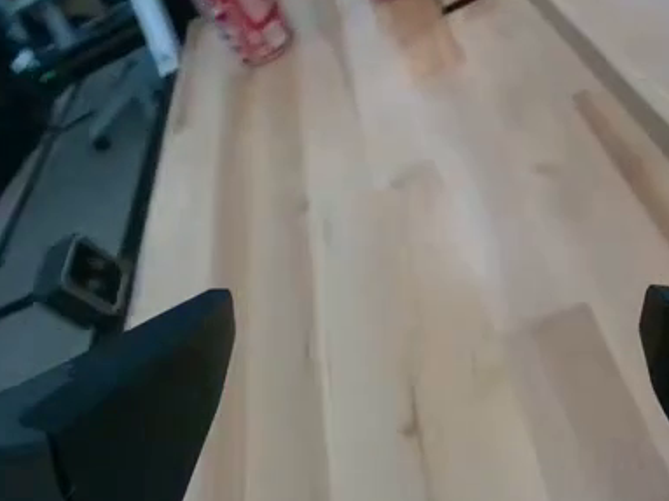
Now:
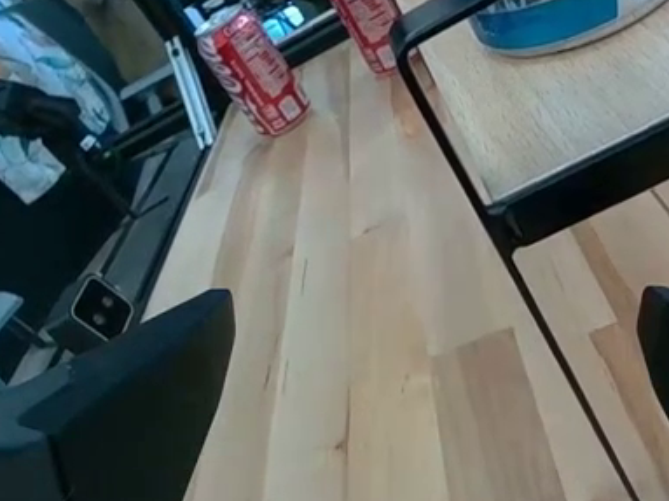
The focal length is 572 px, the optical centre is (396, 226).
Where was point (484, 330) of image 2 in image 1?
[555, 305]
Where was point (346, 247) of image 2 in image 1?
[373, 203]
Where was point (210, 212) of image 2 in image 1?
[193, 153]
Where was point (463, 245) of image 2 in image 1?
[514, 207]
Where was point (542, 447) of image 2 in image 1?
[642, 435]
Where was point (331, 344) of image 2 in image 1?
[376, 316]
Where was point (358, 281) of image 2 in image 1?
[396, 244]
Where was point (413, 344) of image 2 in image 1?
[474, 319]
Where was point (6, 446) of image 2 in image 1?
on the gripper
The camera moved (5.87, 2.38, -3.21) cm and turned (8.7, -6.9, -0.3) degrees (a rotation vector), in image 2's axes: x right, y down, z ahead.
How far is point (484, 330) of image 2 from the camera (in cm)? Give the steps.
Same point in image 1: (555, 305)
Lens distortion: small
With the camera's turn undone = (555, 305) rotated by (-8.7, 6.9, 0.3) degrees = (639, 403)
Disparity in x = 639 - 484 = 155 px
Pixels from centre = 639 - 396 = 243 px
Depth = (focal length * move right - pixels from centre * move ahead) / disparity = (572 * 5.87 - 243 * (-3.21)) / 155 = (3357.64 - (-780.03)) / 155 = 4137.67 / 155 = 26.7 cm
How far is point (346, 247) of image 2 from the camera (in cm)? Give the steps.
Same point in image 1: (373, 203)
Lens distortion: small
With the camera's turn undone = (373, 203) rotated by (-8.7, 6.9, 0.3) degrees = (442, 290)
Disparity in x = 442 - 346 = 96 px
Pixels from centre = 442 - 396 = 46 px
Depth = (focal length * move right - pixels from centre * move ahead) / disparity = (572 * 5.87 - 46 * (-3.21)) / 96 = (3357.64 - (-147.66)) / 96 = 3505.3 / 96 = 36.5 cm
